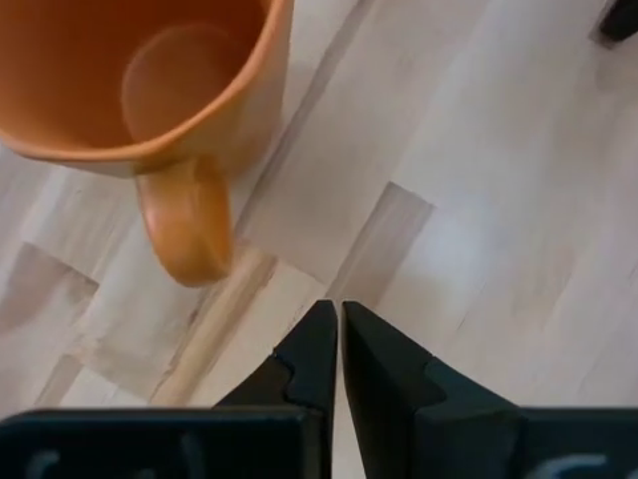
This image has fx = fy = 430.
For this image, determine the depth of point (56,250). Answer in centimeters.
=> About 19.9 centimeters from the camera.
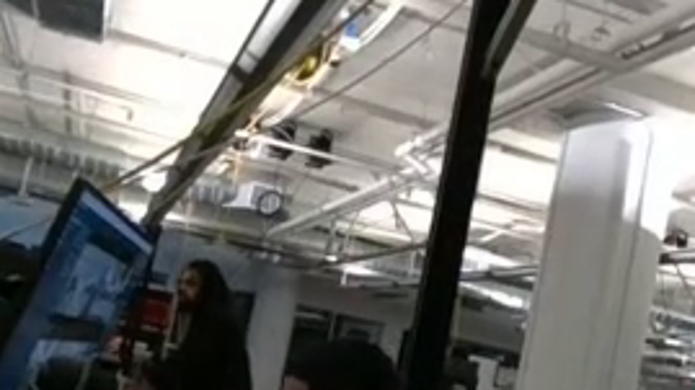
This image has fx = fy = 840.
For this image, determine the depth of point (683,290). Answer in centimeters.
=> About 542.1 centimeters from the camera.
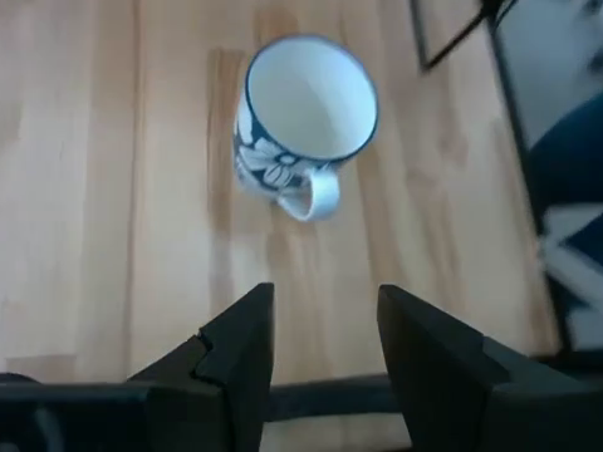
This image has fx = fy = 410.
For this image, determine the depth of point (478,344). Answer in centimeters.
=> About 7.1 centimeters from the camera.
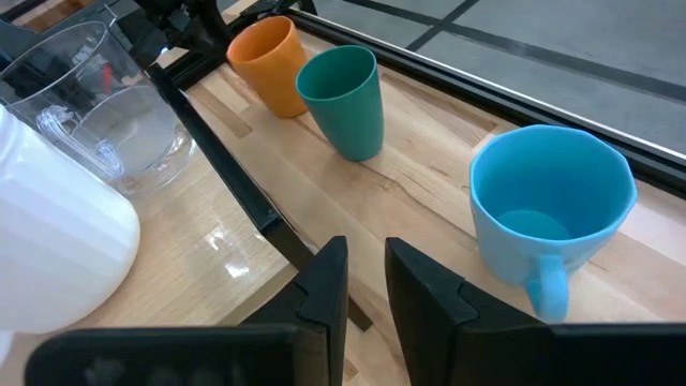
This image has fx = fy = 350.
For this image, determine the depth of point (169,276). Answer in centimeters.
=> About 18.5 centimeters from the camera.
